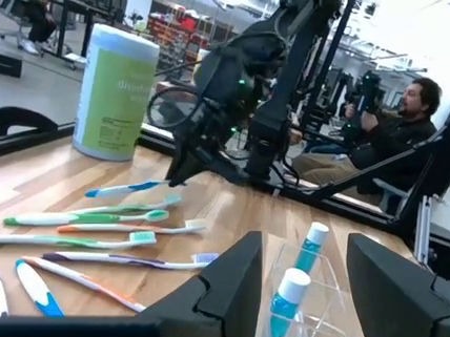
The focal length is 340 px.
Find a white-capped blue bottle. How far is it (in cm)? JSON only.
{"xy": [295, 281], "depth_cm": 33.8}
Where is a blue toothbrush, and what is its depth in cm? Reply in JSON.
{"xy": [34, 285], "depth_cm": 36.6}
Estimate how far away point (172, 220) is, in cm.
56.2
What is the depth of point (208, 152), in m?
0.541
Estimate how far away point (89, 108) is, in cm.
61.3
